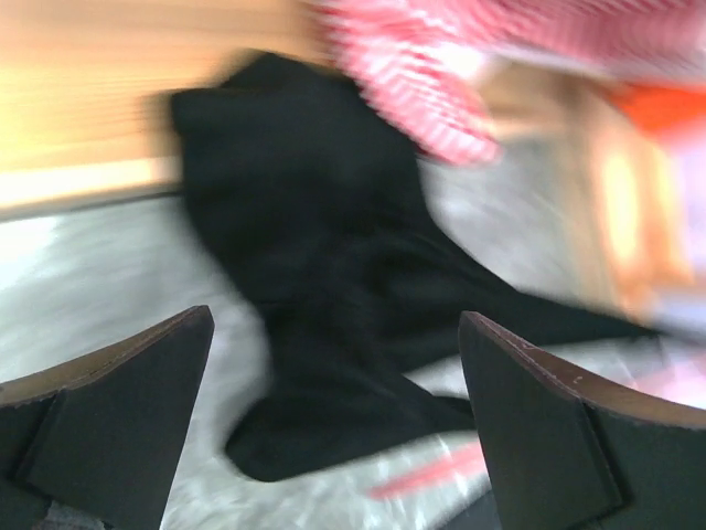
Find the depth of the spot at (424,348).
roughly 14 inches
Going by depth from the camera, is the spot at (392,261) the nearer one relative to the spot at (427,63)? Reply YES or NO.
NO
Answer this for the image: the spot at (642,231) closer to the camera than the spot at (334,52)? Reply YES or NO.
NO
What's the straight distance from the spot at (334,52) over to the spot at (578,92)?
roughly 13 inches
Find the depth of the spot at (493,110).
roughly 19 inches
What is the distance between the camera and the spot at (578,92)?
roughly 20 inches
